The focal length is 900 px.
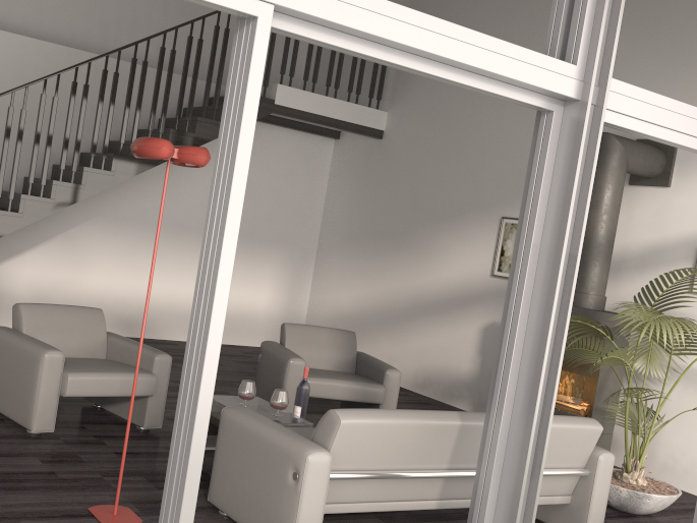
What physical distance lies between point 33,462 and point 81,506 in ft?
2.32

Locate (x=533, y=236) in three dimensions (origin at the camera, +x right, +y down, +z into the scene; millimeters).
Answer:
(805, -108, 3996)

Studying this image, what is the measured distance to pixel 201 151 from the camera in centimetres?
408

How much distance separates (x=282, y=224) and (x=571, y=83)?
7.35m

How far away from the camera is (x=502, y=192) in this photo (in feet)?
29.1

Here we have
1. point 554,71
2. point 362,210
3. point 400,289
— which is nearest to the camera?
point 554,71

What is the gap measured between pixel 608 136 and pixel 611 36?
3.25m

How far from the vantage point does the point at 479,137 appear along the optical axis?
363 inches

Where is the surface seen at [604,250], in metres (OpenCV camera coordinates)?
(1.98, -0.08, 7.11)

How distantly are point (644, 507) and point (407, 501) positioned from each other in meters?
2.16

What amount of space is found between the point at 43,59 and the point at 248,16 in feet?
22.4

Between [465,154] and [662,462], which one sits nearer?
[662,462]

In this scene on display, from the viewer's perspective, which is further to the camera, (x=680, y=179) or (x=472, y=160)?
(x=472, y=160)

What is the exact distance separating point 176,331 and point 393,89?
148 inches

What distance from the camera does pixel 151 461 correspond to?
17.2 feet

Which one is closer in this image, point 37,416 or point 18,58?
point 37,416

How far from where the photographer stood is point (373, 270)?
408 inches

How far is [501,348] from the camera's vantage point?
4143 millimetres

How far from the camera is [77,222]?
376 inches

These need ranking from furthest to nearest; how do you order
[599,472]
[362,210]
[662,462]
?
[362,210] → [662,462] → [599,472]

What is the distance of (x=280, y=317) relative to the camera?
11.2 meters

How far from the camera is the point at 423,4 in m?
10.2

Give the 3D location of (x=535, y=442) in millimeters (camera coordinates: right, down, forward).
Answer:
(824, 798, 4035)
